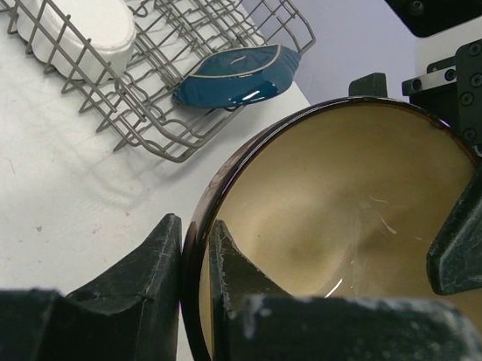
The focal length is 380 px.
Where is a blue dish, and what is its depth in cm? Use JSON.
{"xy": [238, 74], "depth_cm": 48.9}
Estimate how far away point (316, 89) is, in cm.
77.9
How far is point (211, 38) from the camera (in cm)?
63.7
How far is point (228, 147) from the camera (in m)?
0.562
